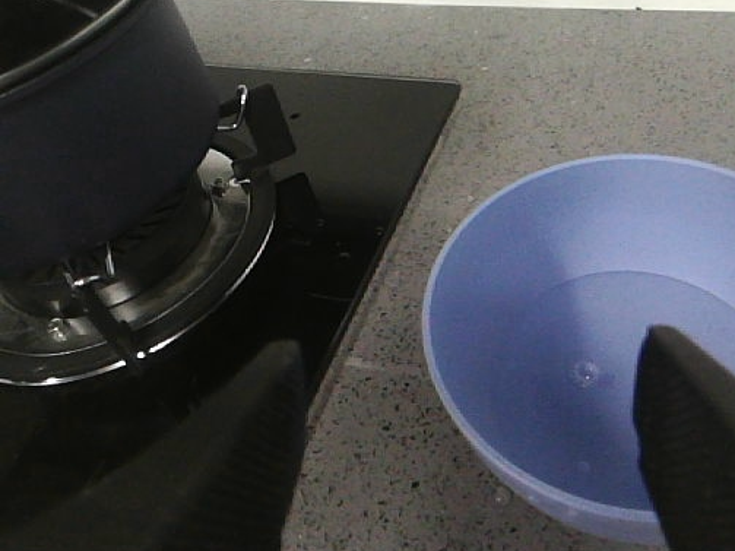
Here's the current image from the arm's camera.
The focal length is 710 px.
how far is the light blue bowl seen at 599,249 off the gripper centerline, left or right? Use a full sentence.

The horizontal offset in the image from the tool tip to the light blue bowl seen at 599,249 is 5.7 cm to the right.

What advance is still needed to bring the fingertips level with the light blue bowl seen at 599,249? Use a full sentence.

In the gripper's forward direction, the gap from the tips to the light blue bowl seen at 599,249 measures 18.2 cm.

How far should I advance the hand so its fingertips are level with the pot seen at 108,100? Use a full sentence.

Projected onto the approach axis, the distance from the fingertips to the pot seen at 108,100 comes to 17.5 cm.

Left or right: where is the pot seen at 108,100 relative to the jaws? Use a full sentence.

From the hand's current position, the pot seen at 108,100 is to the left.

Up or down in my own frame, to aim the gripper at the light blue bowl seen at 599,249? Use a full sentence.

In the gripper's frame, the vertical direction toward the light blue bowl seen at 599,249 is down.

